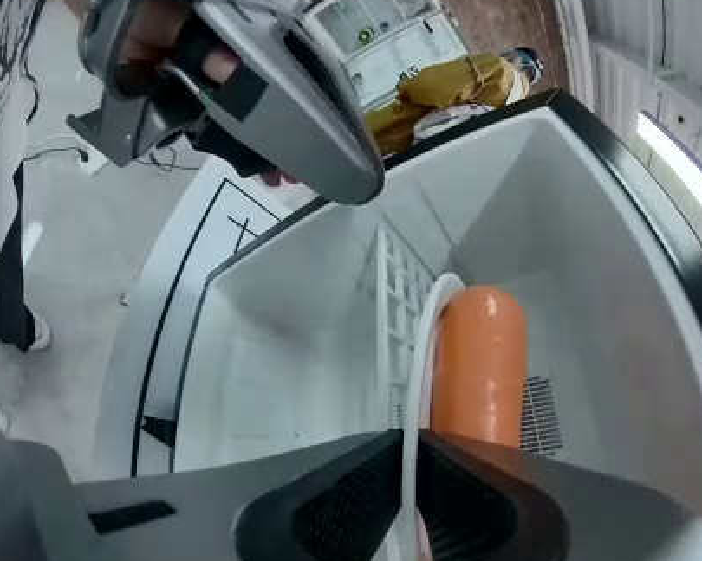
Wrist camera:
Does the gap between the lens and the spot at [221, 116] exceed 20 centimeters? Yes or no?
no

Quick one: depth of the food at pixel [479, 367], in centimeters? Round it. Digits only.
10

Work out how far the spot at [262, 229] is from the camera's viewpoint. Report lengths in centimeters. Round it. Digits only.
52

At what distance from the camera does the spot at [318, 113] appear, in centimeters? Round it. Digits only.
9

